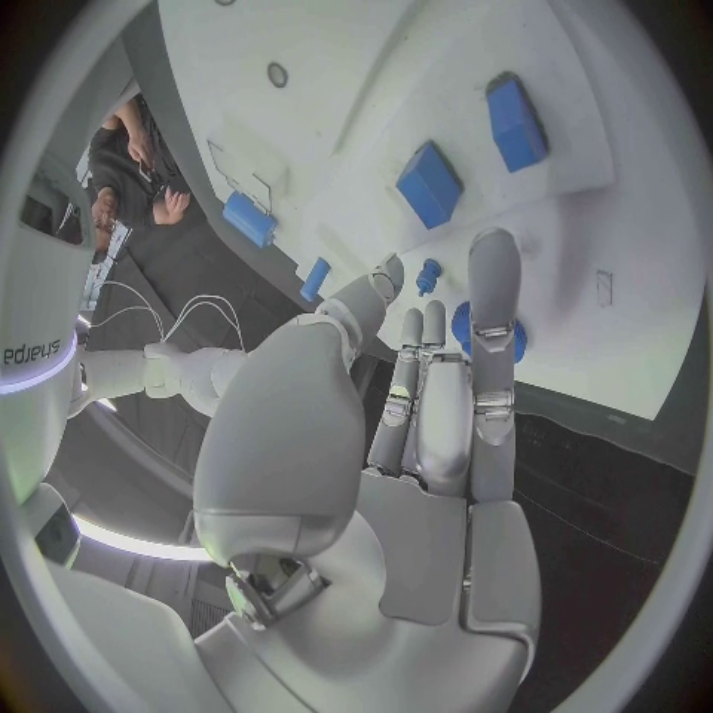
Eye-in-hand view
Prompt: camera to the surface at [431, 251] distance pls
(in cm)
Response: About 11.5 centimetres

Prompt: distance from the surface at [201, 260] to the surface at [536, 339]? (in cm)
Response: About 138.3 centimetres

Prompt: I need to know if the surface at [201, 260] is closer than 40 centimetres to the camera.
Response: No

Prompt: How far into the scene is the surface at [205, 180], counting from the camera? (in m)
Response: About 0.212 metres

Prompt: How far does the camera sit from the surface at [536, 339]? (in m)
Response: About 0.108 metres

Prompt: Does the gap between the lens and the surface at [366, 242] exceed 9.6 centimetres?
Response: Yes

